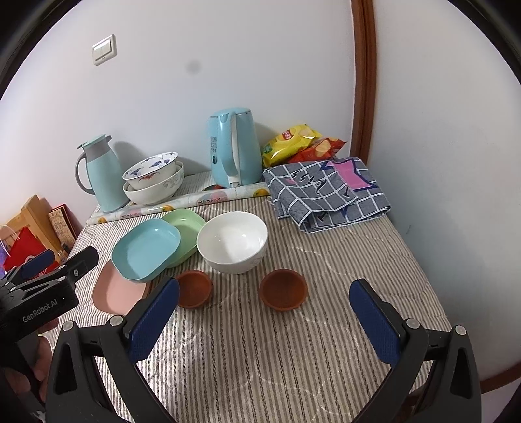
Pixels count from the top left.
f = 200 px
Moving the blue plate at (143, 253) horizontally to reach the blue electric kettle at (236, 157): right or left?
[A] right
[B] left
-> A
which way does the blue plate at (143, 253) need to move to get to the white bowl at (232, 241)? left or right?
[A] left
[B] right
-> B
Which vertical direction in the frame gets the white bowl at (232, 241) over to the blue electric kettle?
[A] down
[B] up
-> B
In terms of width, is the blue electric kettle larger than 8cm?
[A] No
[B] Yes
-> B
The blue plate at (143, 253) won't move. To reach it, does the blue electric kettle go up or down in the image?
[A] down
[B] up
-> A
In the camera's frame, what displacement brings the blue electric kettle at (236, 157) to where the green plate at (187, 221) is? Give left/right, up/down and forward/back.
[A] 11cm left, 15cm down and 1cm back
[B] 11cm right, 15cm down and 1cm back
[C] 11cm right, 15cm up and 1cm back
[D] 11cm left, 15cm up and 1cm back
-> A
